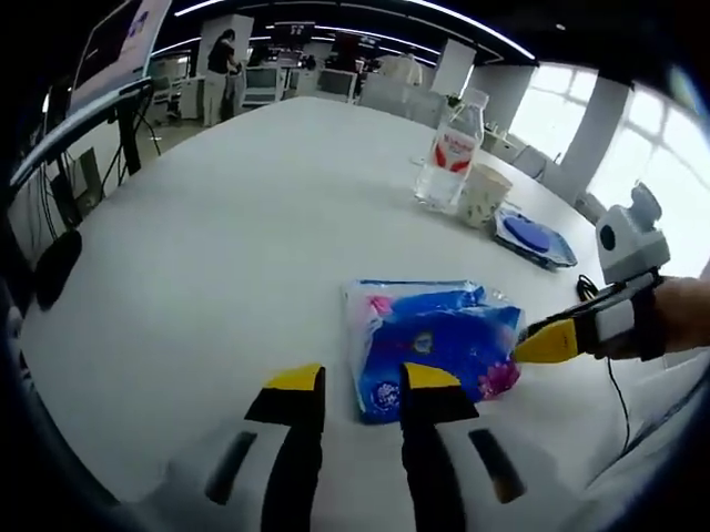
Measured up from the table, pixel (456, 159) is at 0.083 meters.
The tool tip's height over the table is 0.024 meters.
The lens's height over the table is 0.146 meters.
